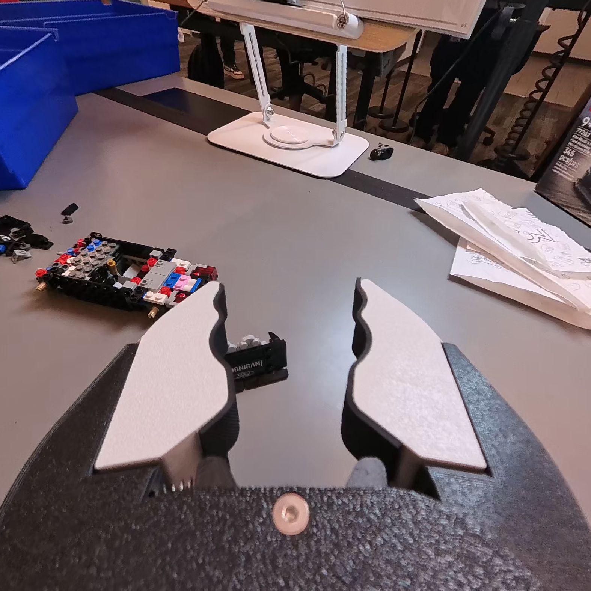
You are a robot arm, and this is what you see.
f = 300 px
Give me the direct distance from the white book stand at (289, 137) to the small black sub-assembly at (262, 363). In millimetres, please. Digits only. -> 401
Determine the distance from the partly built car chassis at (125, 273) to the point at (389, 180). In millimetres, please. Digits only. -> 355
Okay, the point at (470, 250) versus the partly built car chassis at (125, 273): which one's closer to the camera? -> partly built car chassis at (125, 273)
